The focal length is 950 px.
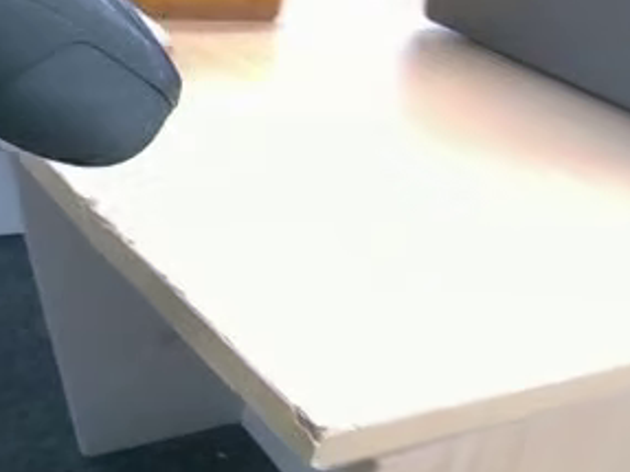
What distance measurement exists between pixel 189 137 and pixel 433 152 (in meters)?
0.136

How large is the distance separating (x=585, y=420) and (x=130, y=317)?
0.973 m

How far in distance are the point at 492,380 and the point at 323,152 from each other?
203 millimetres

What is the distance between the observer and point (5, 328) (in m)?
1.579

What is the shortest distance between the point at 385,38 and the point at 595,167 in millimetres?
234

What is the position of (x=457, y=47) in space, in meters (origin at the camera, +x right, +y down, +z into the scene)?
(0.105, -0.142, 0.764)

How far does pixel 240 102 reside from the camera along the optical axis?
0.555m

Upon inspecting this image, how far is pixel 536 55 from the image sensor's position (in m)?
0.721

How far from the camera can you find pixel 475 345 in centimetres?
35.7

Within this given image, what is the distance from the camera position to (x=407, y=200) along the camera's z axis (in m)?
0.471

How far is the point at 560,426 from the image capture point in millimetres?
370

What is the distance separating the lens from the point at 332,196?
45.7 centimetres

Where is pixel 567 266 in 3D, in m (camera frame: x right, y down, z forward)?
(0.109, 0.015, 0.437)

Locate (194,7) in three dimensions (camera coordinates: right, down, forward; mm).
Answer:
(-89, -163, 695)

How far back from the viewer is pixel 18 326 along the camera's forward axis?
1598mm

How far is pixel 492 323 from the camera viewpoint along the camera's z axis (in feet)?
1.228
